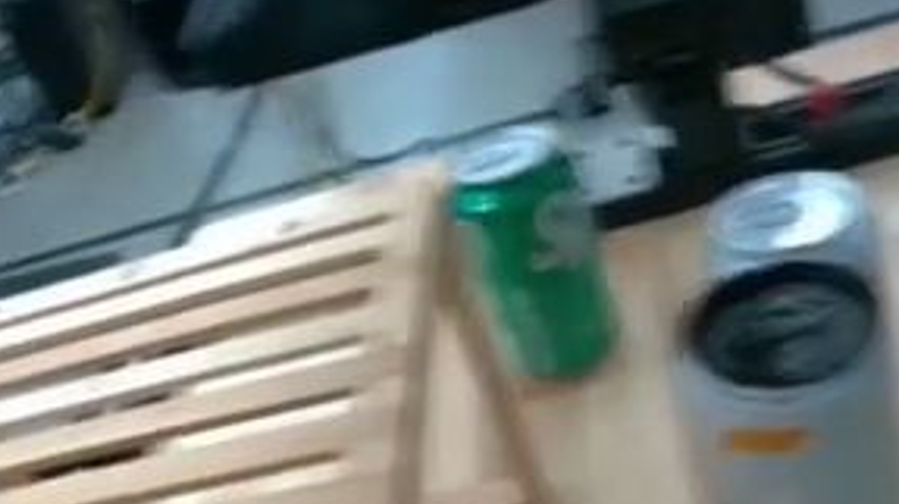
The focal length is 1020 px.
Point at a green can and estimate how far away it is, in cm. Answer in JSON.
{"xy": [518, 205], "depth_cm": 47.2}
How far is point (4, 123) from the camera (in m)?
4.117
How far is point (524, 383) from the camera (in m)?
0.545
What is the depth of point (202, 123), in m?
3.657
